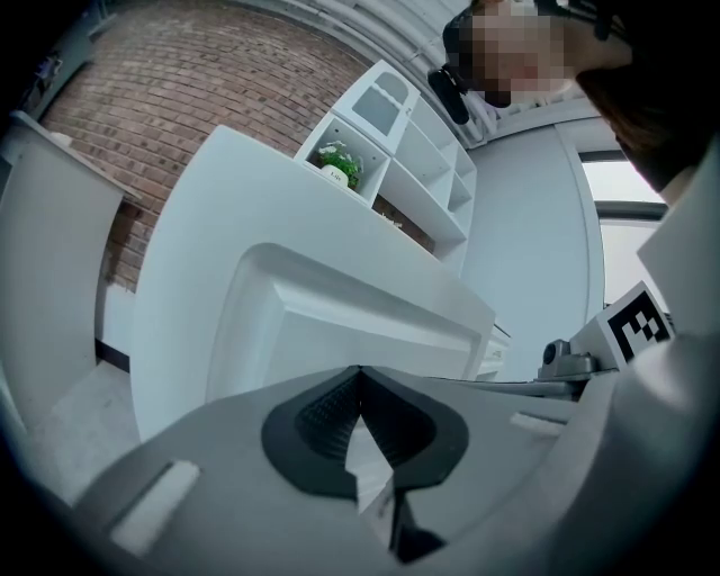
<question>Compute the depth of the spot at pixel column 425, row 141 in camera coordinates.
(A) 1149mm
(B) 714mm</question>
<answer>B</answer>
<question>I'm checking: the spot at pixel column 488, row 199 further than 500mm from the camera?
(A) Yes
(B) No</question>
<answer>A</answer>
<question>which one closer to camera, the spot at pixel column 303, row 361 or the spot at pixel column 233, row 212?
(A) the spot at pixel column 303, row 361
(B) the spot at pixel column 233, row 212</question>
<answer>B</answer>
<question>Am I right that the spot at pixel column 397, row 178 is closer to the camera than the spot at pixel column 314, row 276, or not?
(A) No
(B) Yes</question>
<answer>A</answer>
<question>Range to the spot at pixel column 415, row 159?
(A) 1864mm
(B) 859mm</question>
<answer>B</answer>
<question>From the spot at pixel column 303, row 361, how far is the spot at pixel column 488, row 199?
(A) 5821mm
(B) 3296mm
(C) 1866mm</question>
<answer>C</answer>
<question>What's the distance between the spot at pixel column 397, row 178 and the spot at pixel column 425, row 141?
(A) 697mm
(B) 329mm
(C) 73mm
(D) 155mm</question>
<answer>B</answer>
